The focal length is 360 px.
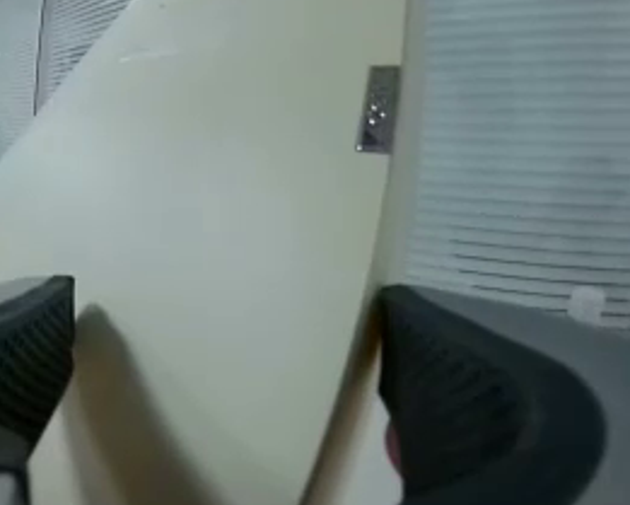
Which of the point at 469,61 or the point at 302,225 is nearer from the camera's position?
the point at 302,225

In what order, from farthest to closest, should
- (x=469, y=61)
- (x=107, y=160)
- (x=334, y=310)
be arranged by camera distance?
1. (x=469, y=61)
2. (x=107, y=160)
3. (x=334, y=310)

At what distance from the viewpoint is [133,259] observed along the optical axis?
0.335 feet

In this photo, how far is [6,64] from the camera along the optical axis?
42.46 inches

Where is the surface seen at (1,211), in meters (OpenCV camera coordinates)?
(-0.128, -0.007, 0.119)

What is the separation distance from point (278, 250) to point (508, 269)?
0.58 meters

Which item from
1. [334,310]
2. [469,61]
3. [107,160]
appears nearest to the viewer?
[334,310]

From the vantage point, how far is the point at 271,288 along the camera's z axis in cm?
9.3

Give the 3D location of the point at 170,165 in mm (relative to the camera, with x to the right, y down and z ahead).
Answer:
(-45, -25, 107)

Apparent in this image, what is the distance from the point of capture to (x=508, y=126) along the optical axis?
1.753 feet

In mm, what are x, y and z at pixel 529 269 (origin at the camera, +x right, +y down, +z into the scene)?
(328, 43, 579)

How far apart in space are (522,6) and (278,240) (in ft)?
1.98

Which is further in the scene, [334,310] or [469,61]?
[469,61]

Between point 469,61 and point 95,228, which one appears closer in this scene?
point 95,228

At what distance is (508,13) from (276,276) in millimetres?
605

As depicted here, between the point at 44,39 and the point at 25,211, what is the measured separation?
1.37 metres

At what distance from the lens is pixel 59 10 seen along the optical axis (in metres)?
0.85

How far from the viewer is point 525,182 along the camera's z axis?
54.9 cm

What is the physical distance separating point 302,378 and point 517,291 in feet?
1.97

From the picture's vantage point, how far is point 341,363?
0.279ft

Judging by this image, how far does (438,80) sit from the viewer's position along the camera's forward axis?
1.801ft

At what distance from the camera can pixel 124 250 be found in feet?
0.34

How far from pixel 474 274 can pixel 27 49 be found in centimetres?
160.7
